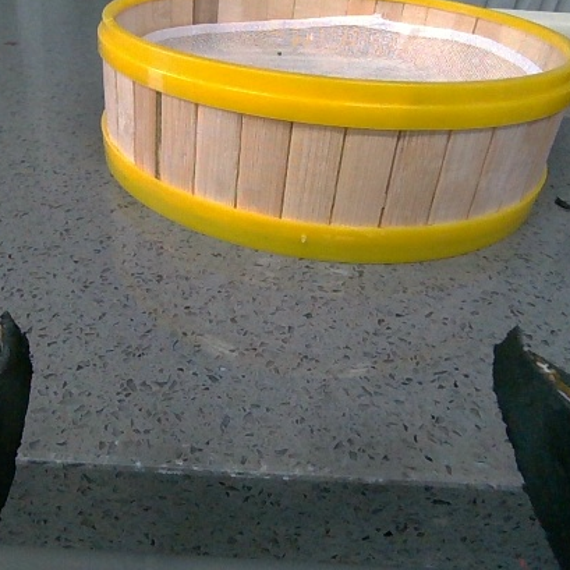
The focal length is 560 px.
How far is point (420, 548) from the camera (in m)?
0.144
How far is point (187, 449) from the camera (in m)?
0.140
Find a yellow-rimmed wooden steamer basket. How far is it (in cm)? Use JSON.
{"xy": [286, 162], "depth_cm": 19.6}
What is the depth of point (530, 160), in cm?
21.6
